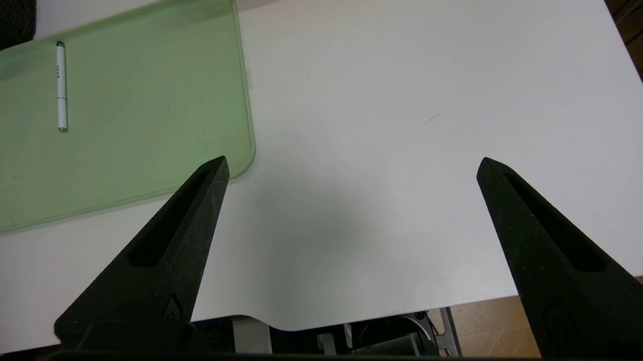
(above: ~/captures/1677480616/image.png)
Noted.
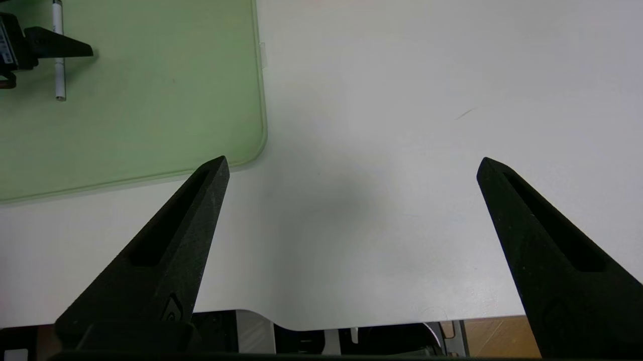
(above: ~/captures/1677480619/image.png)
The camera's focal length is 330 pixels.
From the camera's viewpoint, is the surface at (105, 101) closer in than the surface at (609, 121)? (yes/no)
No.

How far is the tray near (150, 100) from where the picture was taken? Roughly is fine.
374 millimetres.

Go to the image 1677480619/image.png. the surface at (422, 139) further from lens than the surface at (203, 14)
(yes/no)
No.

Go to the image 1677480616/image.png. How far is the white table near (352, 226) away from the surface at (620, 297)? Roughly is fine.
277 millimetres.

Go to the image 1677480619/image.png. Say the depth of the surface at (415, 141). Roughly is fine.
318 millimetres.

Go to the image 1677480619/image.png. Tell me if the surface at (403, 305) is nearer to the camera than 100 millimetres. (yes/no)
No.

